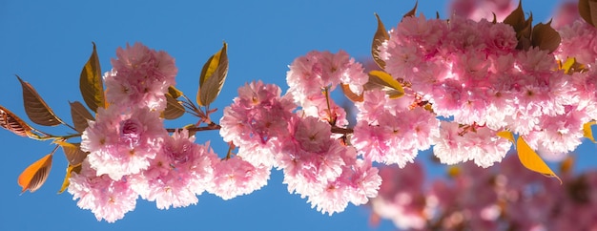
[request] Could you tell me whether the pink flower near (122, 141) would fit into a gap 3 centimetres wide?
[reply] no
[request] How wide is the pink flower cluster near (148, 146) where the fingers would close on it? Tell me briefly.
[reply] The pink flower cluster near (148, 146): about 10.2 centimetres.
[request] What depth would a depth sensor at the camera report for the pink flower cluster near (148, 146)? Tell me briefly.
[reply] The camera is 62.6 centimetres from the pink flower cluster near (148, 146).
